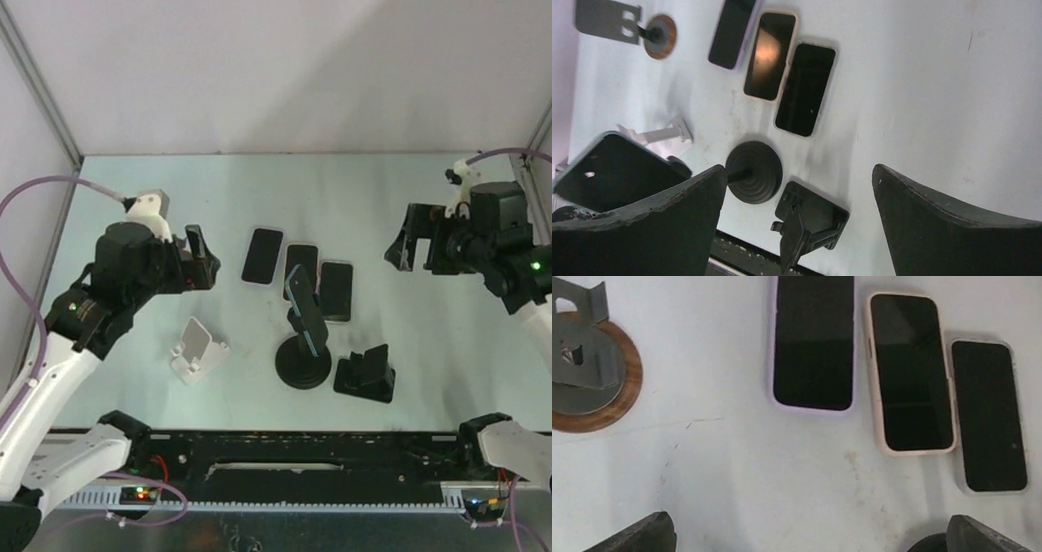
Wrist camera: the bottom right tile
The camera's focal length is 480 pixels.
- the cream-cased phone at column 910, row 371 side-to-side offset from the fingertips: 9 cm to the right
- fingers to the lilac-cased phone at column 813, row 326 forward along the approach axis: 27 cm
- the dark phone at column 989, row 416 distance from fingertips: 35 cm
